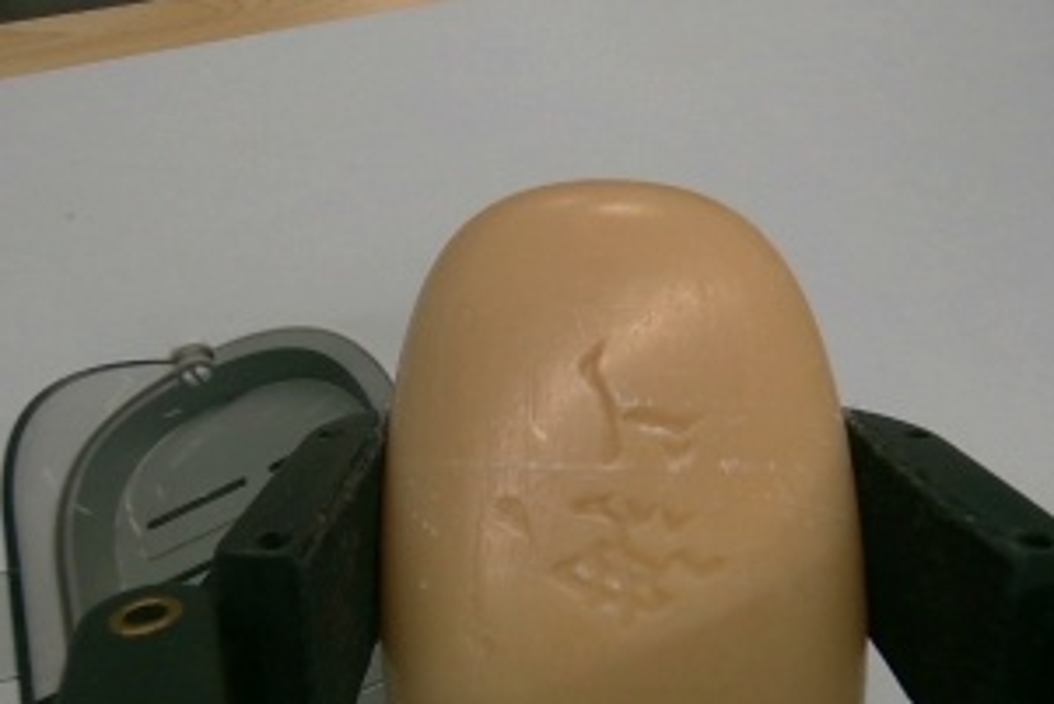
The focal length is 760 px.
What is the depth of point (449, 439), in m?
0.083
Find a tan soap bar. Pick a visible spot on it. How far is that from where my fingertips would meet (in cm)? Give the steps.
Where the fingertips would meet: pixel (597, 471), depth: about 11.4 cm
Tan soap bar: pixel (628, 635), depth: about 7.5 cm
Ahead = object depth - fingertip depth = 7.5 - 11.4 = -3.9 cm
Right of the fingertips: about 0.0 cm
Down from the fingertips: about 1.4 cm
Straight-line distance = sqrt(ahead^2 + right^2 + down^2) = sqrt((-3.9)^2 + 0.0^2 + 1.4^2) = 4.1 cm
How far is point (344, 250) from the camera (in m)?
0.268
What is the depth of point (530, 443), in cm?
8.0
